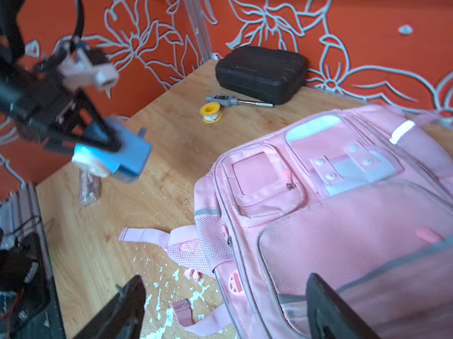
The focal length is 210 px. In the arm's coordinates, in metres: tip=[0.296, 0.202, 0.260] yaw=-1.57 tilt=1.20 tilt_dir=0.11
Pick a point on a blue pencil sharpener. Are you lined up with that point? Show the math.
Blue pencil sharpener: at (122, 164)
Where the gripper would land if lowered straight down: (265, 324)
Gap right in the image ≈ -0.162 m
Gap up in the image ≈ 0.165 m
Image right, in the arm's axes = (cos(yaw), sin(yaw)) = (cos(-1.57), sin(-1.57)) = (0.001, -1.000)
Image up, in the arm's axes = (-sin(yaw), cos(yaw)) = (1.000, 0.001)
Move = gap right × image right + gap up × image up = -0.162 × (0.001, -1.000) + 0.165 × (1.000, 0.001) = (0.165, 0.162) m
Goal = tip + move = (0.296, 0.202) + (0.165, 0.162) = (0.461, 0.364) m
Length of the move = √(0.165² + 0.162²) = 0.231 m
Lined up (within 0.02 m)? 0.231 ≥ 0.02, so no
